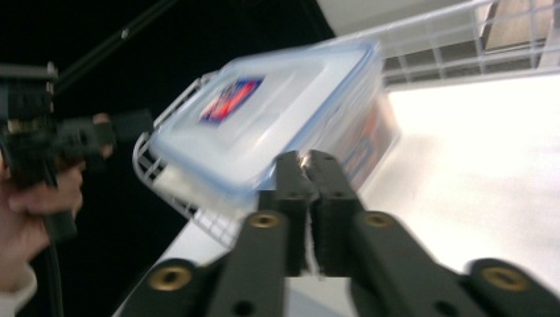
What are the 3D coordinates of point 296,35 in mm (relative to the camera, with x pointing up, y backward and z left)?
(655, -1523, -90)

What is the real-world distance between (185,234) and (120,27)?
83.9 centimetres

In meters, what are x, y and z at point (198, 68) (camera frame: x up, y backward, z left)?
(0.388, -1.233, 0.347)

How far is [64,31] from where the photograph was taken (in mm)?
923

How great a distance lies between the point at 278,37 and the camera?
147.1 centimetres

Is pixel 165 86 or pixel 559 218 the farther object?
pixel 165 86

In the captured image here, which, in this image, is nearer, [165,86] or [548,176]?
[548,176]

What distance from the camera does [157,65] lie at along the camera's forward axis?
3.666 ft

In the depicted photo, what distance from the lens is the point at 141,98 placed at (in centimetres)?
109.3

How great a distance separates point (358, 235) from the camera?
0.225 ft

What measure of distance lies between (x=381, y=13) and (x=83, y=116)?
4.697ft

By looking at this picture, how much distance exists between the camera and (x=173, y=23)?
113.4 cm

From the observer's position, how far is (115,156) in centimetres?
97.9

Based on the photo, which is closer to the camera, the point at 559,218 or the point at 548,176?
the point at 559,218

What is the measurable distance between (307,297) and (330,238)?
33.4cm

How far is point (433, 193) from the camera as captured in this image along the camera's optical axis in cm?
36.1

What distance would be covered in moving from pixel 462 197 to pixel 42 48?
1.181 metres
